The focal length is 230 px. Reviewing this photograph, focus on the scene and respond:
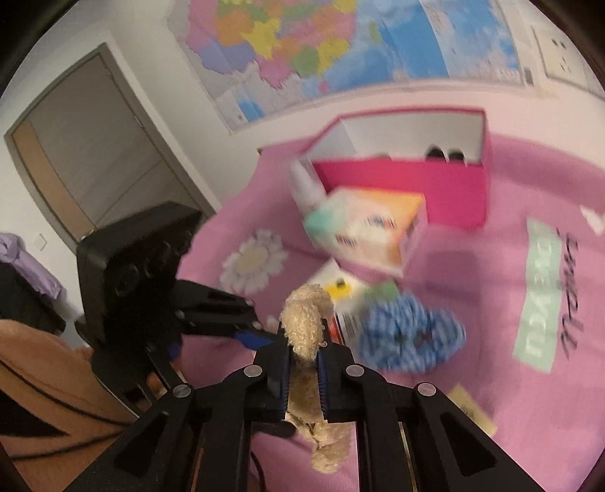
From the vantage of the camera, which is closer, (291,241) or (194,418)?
(194,418)

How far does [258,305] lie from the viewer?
30.2cm

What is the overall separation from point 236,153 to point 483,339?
98.7 centimetres

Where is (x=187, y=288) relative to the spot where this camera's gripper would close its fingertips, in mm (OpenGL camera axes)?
(-100, 18, -51)

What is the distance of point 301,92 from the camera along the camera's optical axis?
17.38 inches

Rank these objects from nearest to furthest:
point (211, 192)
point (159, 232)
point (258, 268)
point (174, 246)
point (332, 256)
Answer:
point (159, 232), point (174, 246), point (332, 256), point (258, 268), point (211, 192)

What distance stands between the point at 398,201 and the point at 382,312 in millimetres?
130

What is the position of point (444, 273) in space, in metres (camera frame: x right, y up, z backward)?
(0.145, -0.007, -0.211)

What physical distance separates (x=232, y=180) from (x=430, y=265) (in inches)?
42.97

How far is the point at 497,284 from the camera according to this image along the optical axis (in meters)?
0.171

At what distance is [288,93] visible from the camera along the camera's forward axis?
0.463m

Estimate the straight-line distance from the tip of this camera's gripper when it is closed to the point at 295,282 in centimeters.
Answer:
17.3

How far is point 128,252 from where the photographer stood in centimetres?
8.6

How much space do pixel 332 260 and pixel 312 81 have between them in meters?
0.419

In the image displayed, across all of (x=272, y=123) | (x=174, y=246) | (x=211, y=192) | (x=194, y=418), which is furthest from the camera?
(x=211, y=192)

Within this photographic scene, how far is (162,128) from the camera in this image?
1.078 meters

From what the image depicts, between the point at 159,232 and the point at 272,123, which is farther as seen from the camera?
the point at 272,123

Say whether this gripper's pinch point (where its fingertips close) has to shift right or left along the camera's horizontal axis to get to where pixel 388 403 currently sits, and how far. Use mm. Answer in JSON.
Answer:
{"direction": "right", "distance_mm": 24}

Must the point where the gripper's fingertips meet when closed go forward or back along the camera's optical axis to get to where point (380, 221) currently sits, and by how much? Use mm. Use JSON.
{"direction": "forward", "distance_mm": 94}

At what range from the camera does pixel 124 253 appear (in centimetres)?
8.3

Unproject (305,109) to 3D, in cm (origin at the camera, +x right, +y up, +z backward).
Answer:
(0.3, 38.7, -48.0)

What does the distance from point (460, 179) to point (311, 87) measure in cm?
41.7

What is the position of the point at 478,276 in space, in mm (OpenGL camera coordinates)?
(176, -10, -188)

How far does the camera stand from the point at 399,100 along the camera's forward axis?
32.2 cm

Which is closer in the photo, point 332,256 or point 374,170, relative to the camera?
point 374,170

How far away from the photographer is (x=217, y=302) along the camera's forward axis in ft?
0.600

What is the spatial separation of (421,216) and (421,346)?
149 millimetres
